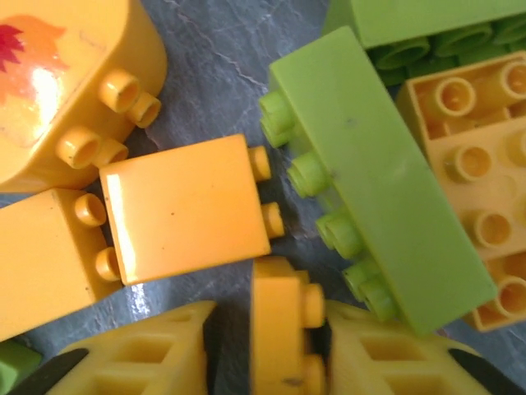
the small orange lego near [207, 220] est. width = 4 cm
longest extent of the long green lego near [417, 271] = 6 cm
